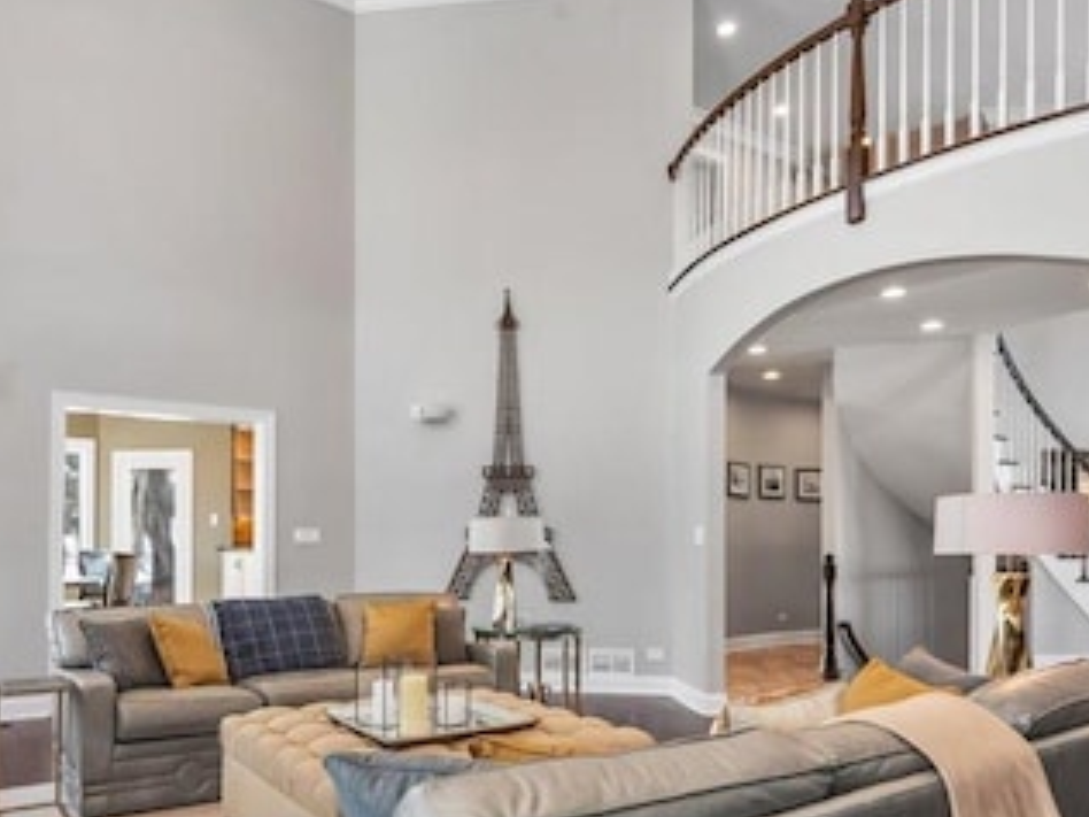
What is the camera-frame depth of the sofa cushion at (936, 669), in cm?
278.5
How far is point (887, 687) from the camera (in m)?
2.518
